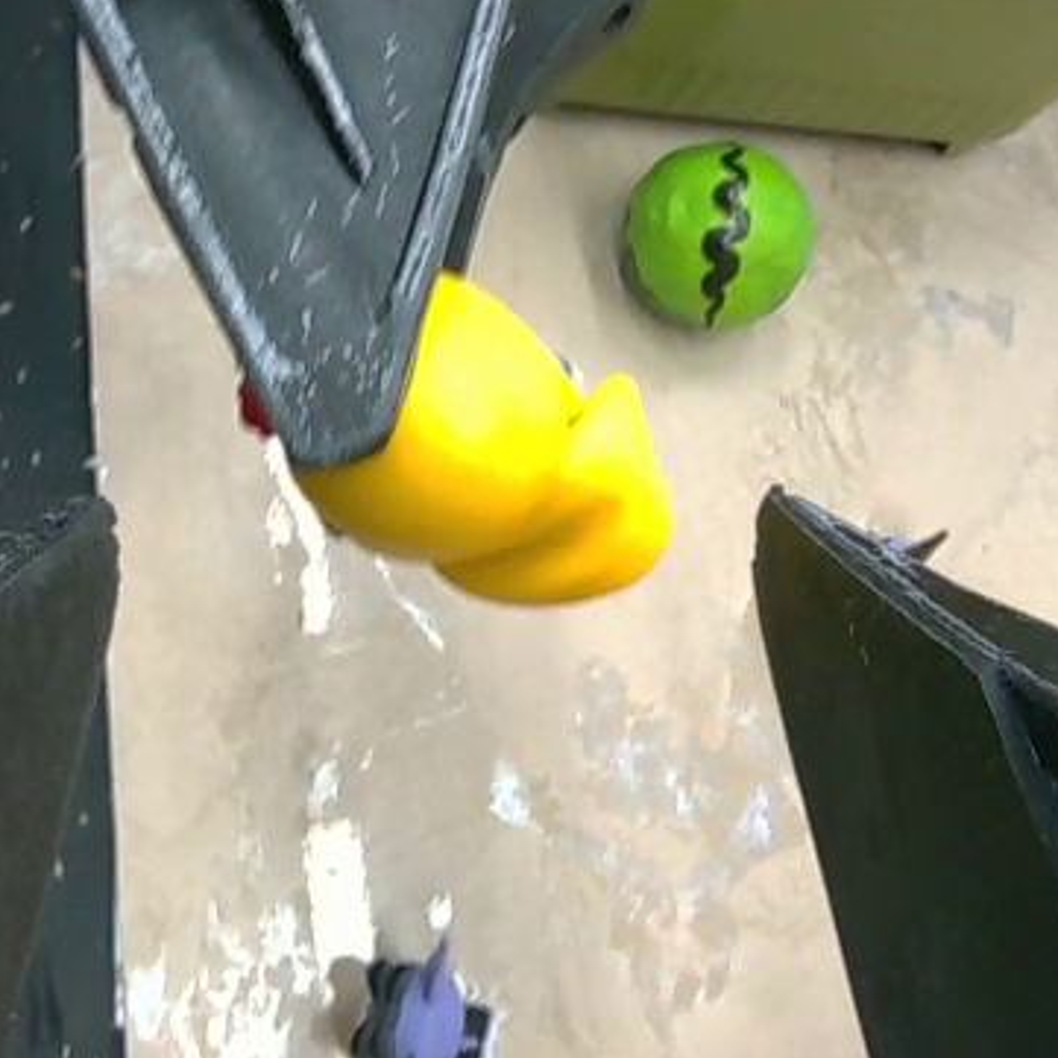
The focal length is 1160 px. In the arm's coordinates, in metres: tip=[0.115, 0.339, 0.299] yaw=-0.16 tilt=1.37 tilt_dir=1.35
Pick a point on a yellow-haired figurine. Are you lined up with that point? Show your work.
Yellow-haired figurine: pixel (514, 479)
Spot straight below the gripper: (431, 517)
Gap right in the picture ≈ 0.010 m
Gap up in the picture ≈ 0.004 m
Picture right, in the arm's axes = (cos(yaw), sin(yaw)) = (cos(-0.16), sin(-0.16)) = (0.987, -0.159)
Picture up, in the arm's axes = (-sin(yaw), cos(yaw)) = (0.159, 0.987)
Move = gap right × picture right + gap up × picture up = 0.010 × (0.987, -0.159) + 0.004 × (0.159, 0.987) = (0.011, 0.002) m
Goal = tip + move = (0.115, 0.339) + (0.011, 0.002) = (0.126, 0.341) m
Distance to move = √(0.011² + 0.002²) = 0.011 m
Lined up (within 0.02 m)? 0.011 < 0.02, so yes
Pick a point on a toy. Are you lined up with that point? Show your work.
Toy: pixel (423, 1021)
Spot straight below the gripper: (431, 517)
Gap right in the picture ≈ 0.069 m
Gap up in the picture ≈ -0.065 m
Picture right, in the arm's axes = (cos(yaw), sin(yaw)) = (cos(-0.16), sin(-0.16)) = (0.987, -0.159)
Picture up, in the arm's axes = (-sin(yaw), cos(yaw)) = (0.159, 0.987)
Move = gap right × picture right + gap up × picture up = 0.069 × (0.987, -0.159) + (-0.065) × (0.159, 0.987) = (0.058, -0.075) m
Goal = tip + move = (0.115, 0.339) + (0.058, -0.075) = (0.173, 0.264) m
Distance to move = √(0.058² + (-0.075)²) = 0.095 m
Lined up (within 0.02 m)? 0.095 ≥ 0.02, so no
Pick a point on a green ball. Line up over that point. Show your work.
Green ball: pixel (722, 221)
Spot straight below the gripper: (431, 517)
Gap right in the picture ≈ 0.182 m
Gap up in the picture ≈ 0.225 m
Picture right, in the arm's axes = (cos(yaw), sin(yaw)) = (cos(-0.16), sin(-0.16)) = (0.987, -0.159)
Picture up, in the arm's axes = (-sin(yaw), cos(yaw)) = (0.159, 0.987)
Move = gap right × picture right + gap up × picture up = 0.182 × (0.987, -0.159) + 0.225 × (0.159, 0.987) = (0.215, 0.193) m
Goal = tip + move = (0.115, 0.339) + (0.215, 0.193) = (0.330, 0.532) m
Distance to move = √(0.215² + 0.193²) = 0.289 m
Lined up to begin with (within 0.02 m)? 0.289 ≥ 0.02, so no
